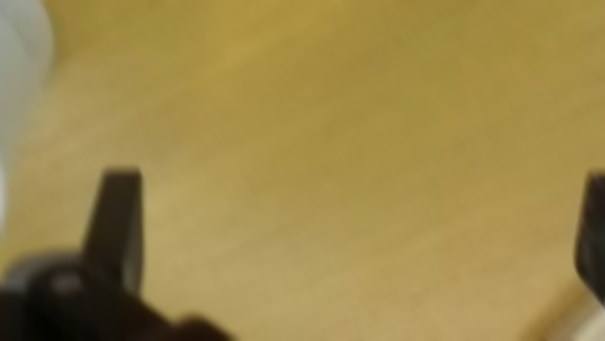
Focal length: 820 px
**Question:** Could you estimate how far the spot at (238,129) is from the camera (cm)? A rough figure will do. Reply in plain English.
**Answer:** From the lens, the spot at (238,129) is about 31 centimetres away.

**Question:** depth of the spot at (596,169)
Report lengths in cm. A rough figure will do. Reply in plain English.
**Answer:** The spot at (596,169) sits 32 centimetres from the camera.

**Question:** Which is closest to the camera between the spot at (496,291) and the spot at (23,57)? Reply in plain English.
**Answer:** The nearer to the camera, of the spot at (496,291) and the spot at (23,57), is the spot at (23,57).

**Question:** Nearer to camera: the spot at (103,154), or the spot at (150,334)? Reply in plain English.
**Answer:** Comparing the spot at (103,154) and the spot at (150,334), the smaller distance from the camera belongs to the spot at (150,334).

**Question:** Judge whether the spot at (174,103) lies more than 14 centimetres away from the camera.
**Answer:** Yes.

